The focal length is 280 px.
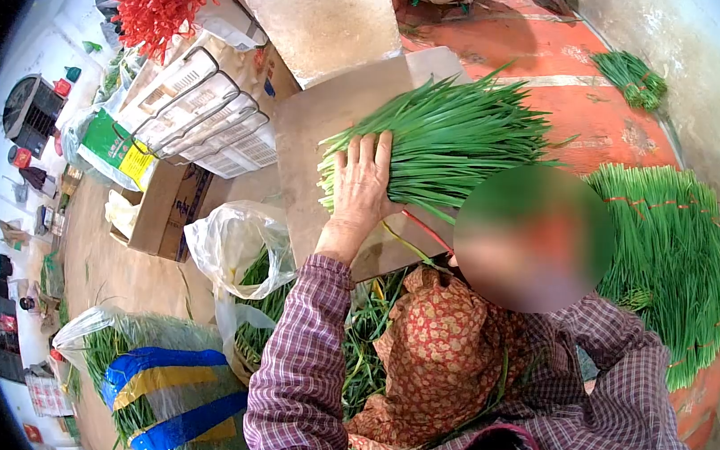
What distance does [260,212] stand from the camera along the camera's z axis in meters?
0.47

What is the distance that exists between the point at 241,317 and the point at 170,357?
23.4 centimetres

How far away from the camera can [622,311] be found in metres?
0.23

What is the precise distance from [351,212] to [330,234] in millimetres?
38

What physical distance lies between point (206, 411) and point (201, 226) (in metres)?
0.44

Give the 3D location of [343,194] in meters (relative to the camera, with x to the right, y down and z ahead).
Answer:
(-0.021, -0.039, 0.358)

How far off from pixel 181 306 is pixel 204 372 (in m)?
0.58

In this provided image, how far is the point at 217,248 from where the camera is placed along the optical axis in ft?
1.49

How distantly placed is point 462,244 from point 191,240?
44.5cm

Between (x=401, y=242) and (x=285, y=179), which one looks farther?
(x=285, y=179)

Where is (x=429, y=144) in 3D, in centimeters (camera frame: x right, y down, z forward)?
(9.4, -11.2, 36.0)

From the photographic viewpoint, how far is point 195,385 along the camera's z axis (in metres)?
0.48

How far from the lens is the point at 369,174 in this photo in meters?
0.35

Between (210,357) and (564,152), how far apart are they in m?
1.25

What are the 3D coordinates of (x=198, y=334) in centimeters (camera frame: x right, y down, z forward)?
(-48.9, 32.1, 66.9)

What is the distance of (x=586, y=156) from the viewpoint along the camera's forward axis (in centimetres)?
66.4

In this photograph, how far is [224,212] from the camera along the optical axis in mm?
441

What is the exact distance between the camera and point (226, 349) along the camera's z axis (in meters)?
0.64

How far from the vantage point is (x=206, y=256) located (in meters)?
0.44

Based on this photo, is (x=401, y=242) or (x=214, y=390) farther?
(x=214, y=390)
